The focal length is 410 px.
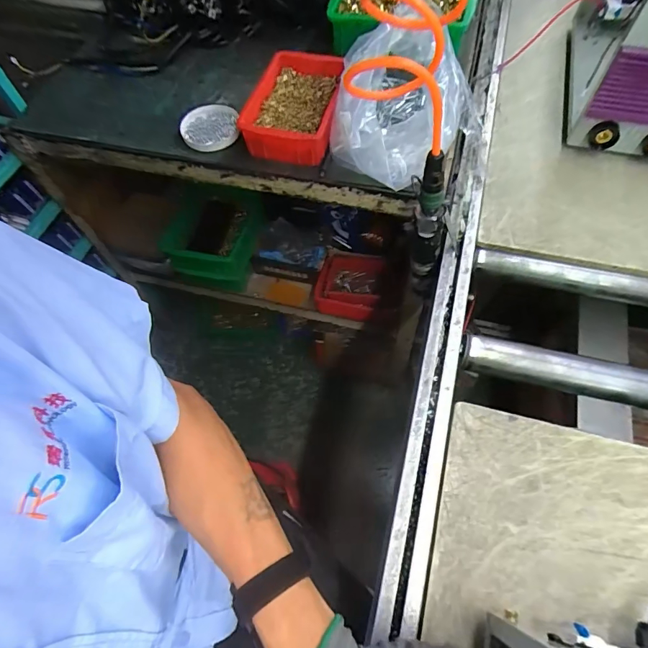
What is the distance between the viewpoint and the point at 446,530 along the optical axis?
0.412 metres

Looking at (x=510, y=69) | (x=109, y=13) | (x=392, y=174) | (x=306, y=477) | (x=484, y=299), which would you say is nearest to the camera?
(x=392, y=174)

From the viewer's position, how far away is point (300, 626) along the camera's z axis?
0.309 m

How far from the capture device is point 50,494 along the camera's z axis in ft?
0.725

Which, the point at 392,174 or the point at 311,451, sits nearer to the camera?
the point at 392,174

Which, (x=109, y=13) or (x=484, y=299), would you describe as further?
(x=484, y=299)

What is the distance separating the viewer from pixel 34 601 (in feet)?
0.698

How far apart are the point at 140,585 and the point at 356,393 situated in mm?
980

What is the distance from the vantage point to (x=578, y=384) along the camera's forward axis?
1.636ft

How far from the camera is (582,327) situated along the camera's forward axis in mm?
761

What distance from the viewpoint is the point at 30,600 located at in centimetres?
21.1

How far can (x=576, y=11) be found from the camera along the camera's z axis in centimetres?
74.4

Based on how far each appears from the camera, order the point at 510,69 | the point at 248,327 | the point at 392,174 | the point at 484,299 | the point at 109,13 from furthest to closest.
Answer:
1. the point at 248,327
2. the point at 484,299
3. the point at 109,13
4. the point at 510,69
5. the point at 392,174

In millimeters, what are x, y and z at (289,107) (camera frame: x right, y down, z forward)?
(-57, -355, 670)

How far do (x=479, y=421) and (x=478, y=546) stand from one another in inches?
4.94

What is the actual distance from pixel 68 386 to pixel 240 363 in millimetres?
1085

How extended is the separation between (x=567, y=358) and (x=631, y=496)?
160mm

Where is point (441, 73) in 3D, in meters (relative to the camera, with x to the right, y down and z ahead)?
(0.161, -0.346, 0.564)

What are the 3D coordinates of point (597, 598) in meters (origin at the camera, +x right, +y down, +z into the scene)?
(0.252, 0.253, 0.377)

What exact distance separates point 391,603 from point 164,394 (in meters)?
0.286

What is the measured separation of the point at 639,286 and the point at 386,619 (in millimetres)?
513

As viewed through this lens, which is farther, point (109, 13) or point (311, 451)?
point (311, 451)

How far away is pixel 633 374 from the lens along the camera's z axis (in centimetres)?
49.4
